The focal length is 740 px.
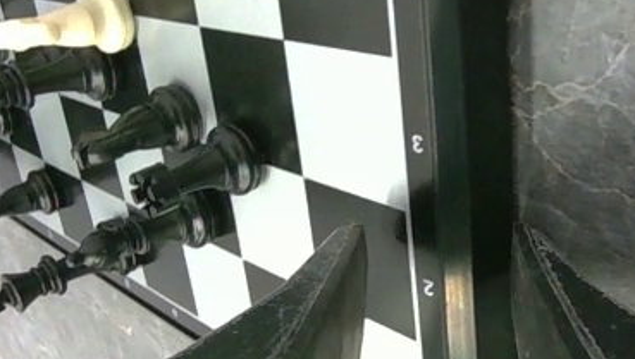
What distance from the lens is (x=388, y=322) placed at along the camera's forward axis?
167 mm

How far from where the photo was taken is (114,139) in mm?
198

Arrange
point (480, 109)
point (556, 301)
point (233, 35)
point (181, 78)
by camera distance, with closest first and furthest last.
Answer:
1. point (556, 301)
2. point (480, 109)
3. point (233, 35)
4. point (181, 78)

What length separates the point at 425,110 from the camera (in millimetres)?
135

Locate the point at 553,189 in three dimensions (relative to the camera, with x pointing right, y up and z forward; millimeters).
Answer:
(46, -2, 138)

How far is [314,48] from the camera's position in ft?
0.499

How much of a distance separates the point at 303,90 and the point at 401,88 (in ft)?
0.094

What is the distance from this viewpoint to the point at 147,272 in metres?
0.262

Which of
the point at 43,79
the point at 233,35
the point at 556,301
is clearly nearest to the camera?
the point at 556,301

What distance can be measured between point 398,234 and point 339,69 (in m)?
0.036

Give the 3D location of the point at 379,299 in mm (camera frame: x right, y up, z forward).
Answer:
(14, -27, 166)

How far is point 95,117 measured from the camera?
0.249 meters

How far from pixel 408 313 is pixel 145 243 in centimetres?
8.0

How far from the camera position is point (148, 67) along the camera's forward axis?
207 millimetres

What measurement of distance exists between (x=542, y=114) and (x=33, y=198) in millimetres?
225

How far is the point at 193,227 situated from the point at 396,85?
0.087 meters

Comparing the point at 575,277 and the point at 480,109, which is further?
the point at 480,109

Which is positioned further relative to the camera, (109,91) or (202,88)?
(109,91)

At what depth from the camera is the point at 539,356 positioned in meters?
0.102

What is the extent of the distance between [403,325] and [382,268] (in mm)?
14

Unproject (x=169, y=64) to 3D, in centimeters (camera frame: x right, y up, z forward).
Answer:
(-3.7, 3.0, 19.8)

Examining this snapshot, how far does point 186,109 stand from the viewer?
19.4cm
